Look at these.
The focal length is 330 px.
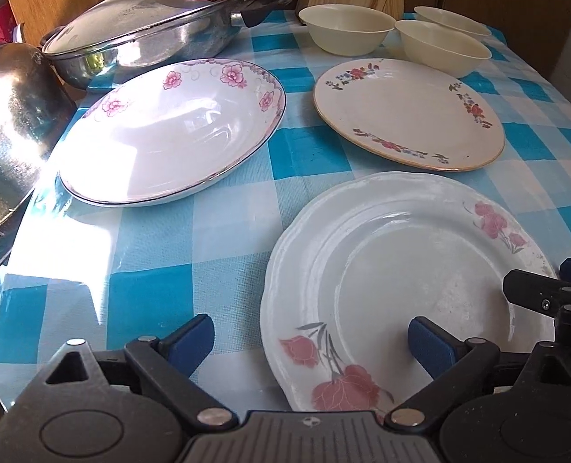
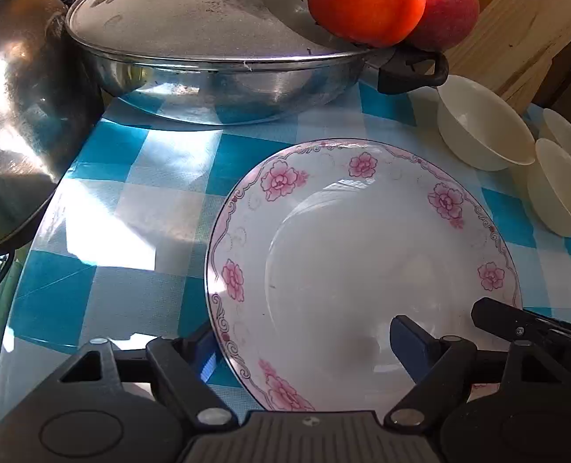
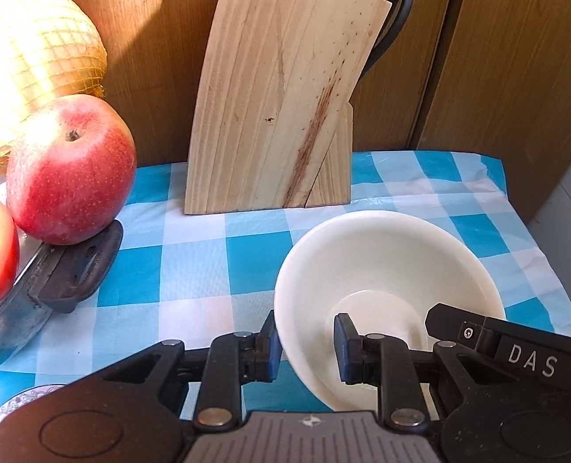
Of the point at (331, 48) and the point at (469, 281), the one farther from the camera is the point at (331, 48).
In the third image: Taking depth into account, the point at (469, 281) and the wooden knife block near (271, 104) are 17.8cm apart.
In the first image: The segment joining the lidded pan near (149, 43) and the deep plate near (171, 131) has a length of 9.8cm.
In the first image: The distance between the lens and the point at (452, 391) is 6.4cm.
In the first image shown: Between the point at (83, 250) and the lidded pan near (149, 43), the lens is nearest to the point at (83, 250).
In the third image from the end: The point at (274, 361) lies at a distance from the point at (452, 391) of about 9.1cm.
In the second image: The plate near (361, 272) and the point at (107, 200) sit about 16.5cm from each other.
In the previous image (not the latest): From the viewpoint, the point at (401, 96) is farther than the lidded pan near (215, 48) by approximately 15.0cm.
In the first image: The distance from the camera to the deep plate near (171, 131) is 26.7cm.
